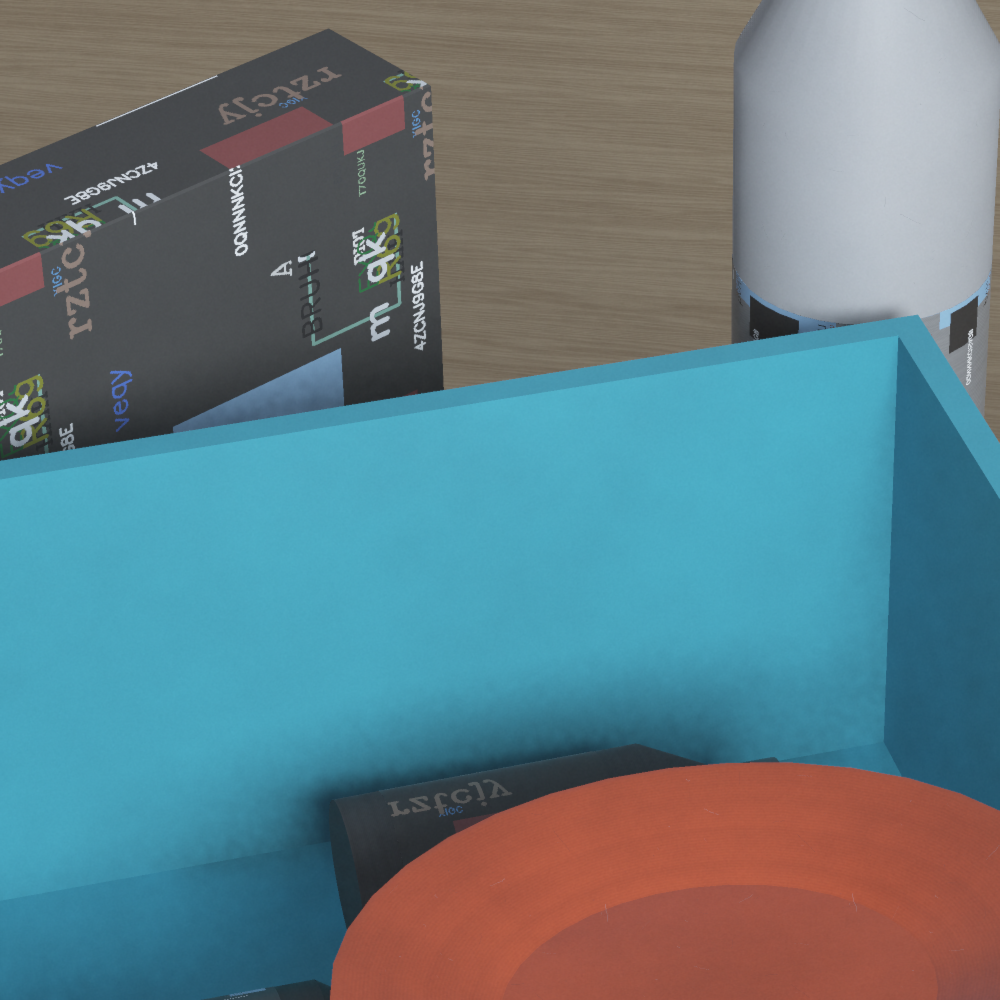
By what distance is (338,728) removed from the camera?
4.309ft

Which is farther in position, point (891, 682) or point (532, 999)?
point (891, 682)

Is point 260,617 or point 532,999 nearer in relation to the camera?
point 532,999

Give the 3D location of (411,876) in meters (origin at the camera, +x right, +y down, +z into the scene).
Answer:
(-0.026, 0.109, 1.150)

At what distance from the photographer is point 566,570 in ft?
4.265

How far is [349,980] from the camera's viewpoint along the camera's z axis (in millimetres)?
1102

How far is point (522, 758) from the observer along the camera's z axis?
134.0 cm

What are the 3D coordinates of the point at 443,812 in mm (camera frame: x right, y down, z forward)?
(-18, 99, 1256)

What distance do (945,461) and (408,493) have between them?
0.560 feet

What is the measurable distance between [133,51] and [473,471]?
6.547ft

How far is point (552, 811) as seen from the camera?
1179 millimetres

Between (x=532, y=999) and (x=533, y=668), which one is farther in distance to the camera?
(x=533, y=668)

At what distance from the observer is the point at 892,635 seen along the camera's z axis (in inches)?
52.87

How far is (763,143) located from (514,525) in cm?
14.9

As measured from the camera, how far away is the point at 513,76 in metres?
3.160

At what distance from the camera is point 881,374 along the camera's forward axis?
128.7 centimetres

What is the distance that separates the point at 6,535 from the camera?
48.76 inches

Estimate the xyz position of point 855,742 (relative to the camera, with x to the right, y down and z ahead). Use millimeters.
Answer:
(123, 84, 1372)

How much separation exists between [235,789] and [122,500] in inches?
4.95

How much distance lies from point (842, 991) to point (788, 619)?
0.838ft

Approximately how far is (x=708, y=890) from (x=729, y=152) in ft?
6.361
